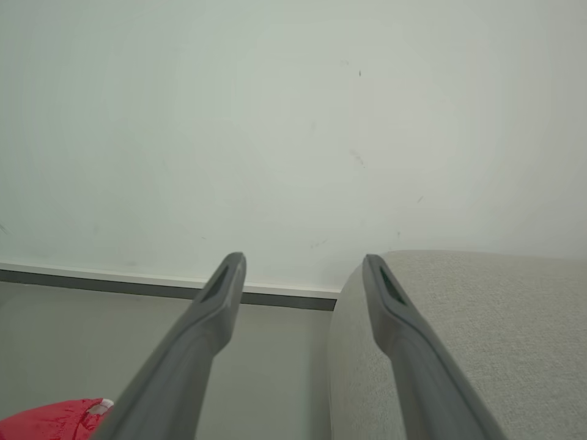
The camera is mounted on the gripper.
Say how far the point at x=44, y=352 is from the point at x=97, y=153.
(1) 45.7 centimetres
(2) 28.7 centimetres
1
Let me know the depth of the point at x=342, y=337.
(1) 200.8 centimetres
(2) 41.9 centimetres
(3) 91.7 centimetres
2
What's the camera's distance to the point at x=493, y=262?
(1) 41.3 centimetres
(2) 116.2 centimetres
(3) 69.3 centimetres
1
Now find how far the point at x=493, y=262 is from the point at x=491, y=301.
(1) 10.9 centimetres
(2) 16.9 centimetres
1
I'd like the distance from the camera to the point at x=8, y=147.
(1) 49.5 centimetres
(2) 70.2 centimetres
2
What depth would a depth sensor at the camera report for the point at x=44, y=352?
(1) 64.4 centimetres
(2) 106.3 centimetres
1
